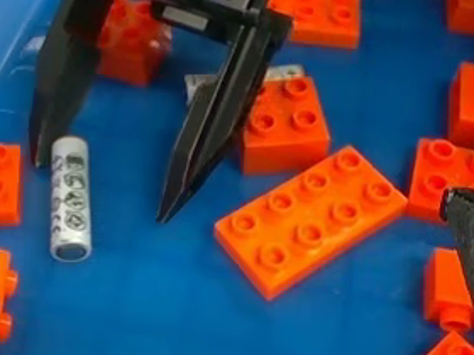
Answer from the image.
Q: If the white cylindrical battery at pixel <71, 198> and the orange brick at pixel <330, 207> swapped places, on which side of the orange brick at pixel <330, 207> would the white cylindrical battery at pixel <71, 198> then be in the image, right or left? Format: JSON
A: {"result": "right"}
Q: If this camera image were flipped horizontally once, which side of the white cylindrical battery at pixel <71, 198> would the orange brick at pixel <330, 207> be on: right or left? Format: JSON
A: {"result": "left"}
